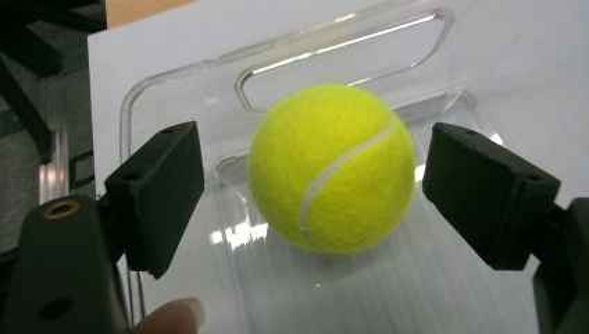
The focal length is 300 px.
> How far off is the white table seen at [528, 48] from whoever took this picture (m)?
Approximately 0.170 metres.
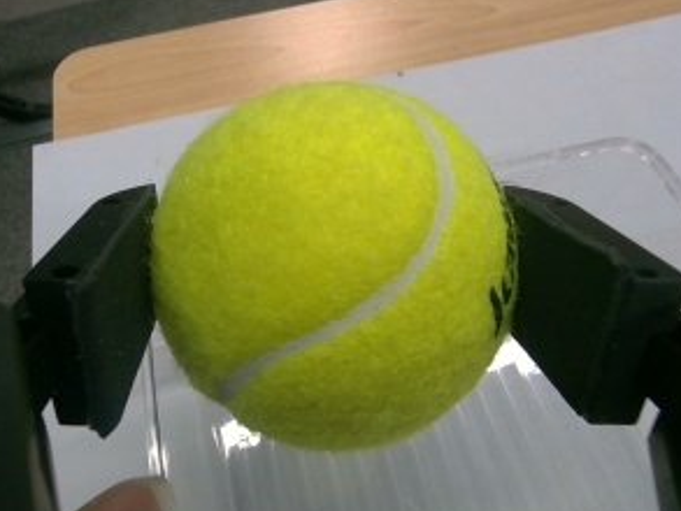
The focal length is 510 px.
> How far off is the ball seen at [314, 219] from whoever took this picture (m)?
Approximately 0.079 metres.
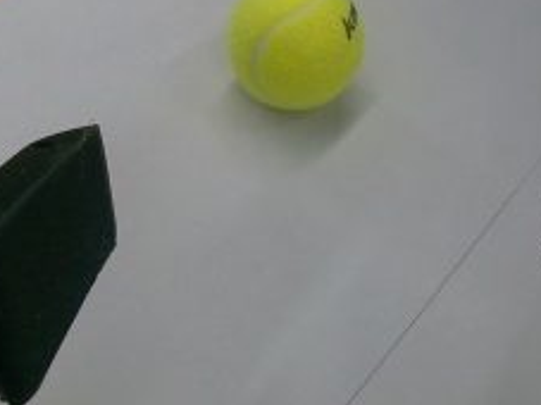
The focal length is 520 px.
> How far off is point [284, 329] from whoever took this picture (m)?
Approximately 0.214 metres.
